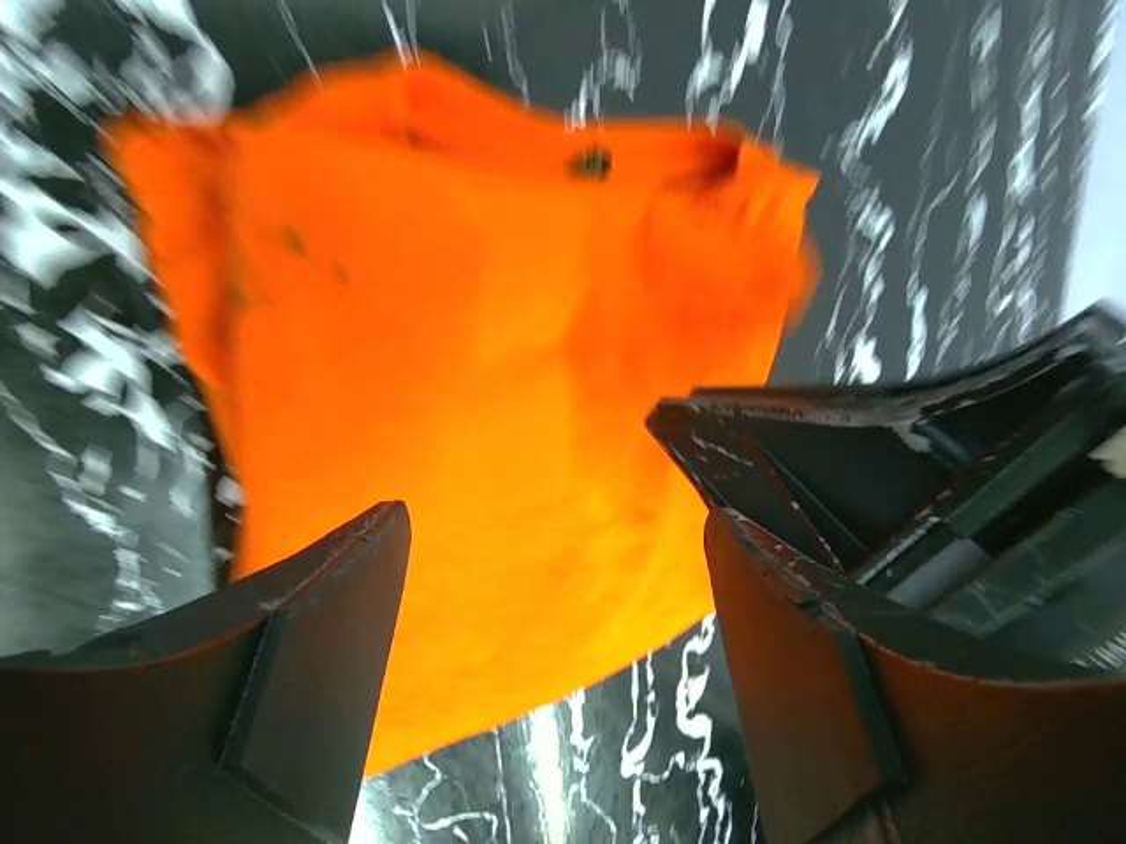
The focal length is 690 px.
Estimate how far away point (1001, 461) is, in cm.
14.4
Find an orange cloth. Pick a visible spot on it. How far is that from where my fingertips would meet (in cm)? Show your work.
Where the fingertips would meet: pixel (556, 517), depth ≈ 14.9 cm
Orange cloth: pixel (440, 312), depth ≈ 19.9 cm
Forward = object depth - fingertip depth = 19.9 - 14.9 = 5.0 cm
Right of the fingertips ≈ -3.4 cm
Down from the fingertips ≈ -5.3 cm
Distance = √(forward² + right² + down²) = √(5.0² + (-3.4)² + (-5.3)²) = 8.0 cm
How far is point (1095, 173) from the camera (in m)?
0.50
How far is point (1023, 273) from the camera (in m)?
0.47
